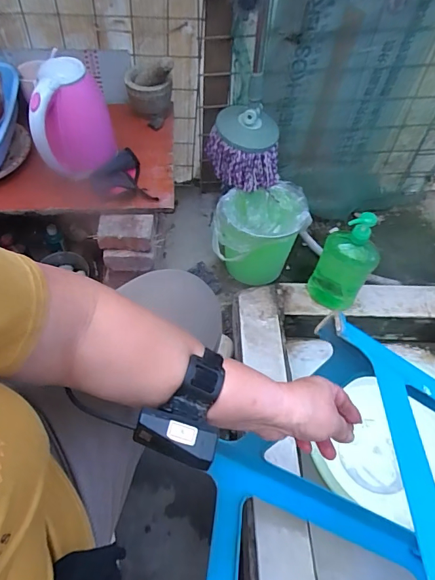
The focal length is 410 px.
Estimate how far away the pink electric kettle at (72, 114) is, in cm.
83.7
